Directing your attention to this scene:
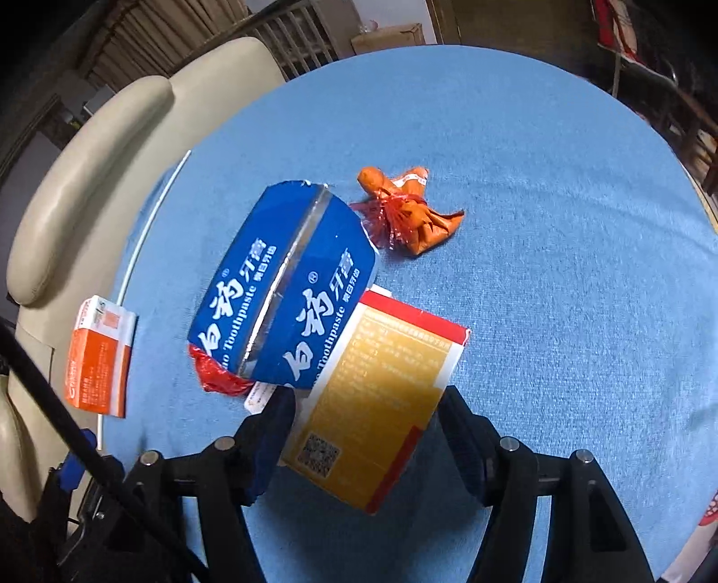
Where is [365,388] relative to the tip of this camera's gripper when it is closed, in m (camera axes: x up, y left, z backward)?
(0.009, 0.000, 0.025)

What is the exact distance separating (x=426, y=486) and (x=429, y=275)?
0.384ft

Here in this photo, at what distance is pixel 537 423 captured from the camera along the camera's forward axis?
110mm

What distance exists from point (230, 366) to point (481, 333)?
4.77 inches

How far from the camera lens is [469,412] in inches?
3.56

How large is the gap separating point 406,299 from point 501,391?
0.240ft

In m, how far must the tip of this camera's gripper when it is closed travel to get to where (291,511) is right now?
0.09

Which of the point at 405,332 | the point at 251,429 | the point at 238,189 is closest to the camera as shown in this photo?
the point at 251,429

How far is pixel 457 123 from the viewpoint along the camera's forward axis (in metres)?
0.20

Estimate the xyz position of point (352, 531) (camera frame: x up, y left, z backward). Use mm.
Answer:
(-120, 6, -118)

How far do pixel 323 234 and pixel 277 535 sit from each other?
0.590ft

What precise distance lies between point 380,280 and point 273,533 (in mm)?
178

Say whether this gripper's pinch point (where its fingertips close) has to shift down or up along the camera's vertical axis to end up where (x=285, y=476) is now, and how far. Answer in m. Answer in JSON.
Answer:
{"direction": "down", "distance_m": 0.061}

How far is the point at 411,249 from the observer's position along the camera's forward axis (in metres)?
0.16

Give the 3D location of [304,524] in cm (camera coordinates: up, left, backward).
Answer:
(-12.4, 3.5, -12.7)

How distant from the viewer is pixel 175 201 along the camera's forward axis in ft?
1.09

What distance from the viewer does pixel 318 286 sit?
0.12m

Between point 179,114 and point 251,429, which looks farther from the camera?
point 179,114

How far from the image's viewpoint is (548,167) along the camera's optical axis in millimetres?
156

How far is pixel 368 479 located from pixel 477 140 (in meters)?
0.25

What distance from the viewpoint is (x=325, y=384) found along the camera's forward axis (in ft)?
0.36

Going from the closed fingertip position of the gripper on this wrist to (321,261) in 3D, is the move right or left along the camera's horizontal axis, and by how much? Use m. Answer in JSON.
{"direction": "left", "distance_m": 0.019}

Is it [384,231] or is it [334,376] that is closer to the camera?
[334,376]

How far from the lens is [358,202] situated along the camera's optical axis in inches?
7.71

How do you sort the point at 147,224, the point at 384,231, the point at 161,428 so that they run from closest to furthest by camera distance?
the point at 384,231 < the point at 161,428 < the point at 147,224

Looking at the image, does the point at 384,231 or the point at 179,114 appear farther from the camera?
the point at 179,114

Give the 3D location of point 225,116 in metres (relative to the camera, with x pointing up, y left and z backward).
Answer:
(0.469, 0.325, -0.464)
